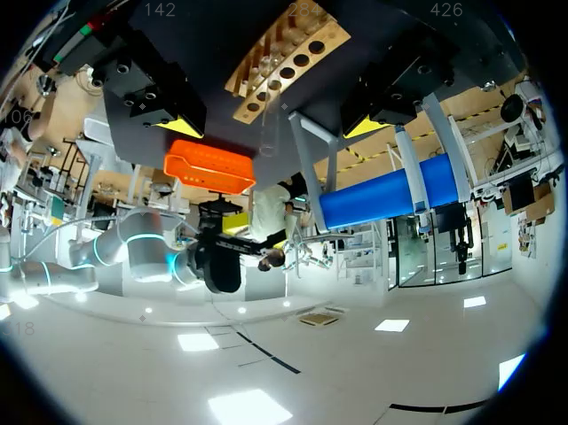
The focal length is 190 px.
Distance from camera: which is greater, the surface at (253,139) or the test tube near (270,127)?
The surface at (253,139)

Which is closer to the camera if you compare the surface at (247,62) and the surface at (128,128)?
The surface at (247,62)

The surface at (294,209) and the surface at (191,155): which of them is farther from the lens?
The surface at (294,209)

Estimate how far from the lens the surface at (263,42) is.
22.0 cm

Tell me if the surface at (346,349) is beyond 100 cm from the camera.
Yes

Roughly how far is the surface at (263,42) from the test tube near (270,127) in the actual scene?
17.2 cm

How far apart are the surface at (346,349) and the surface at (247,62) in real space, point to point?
327.5 cm

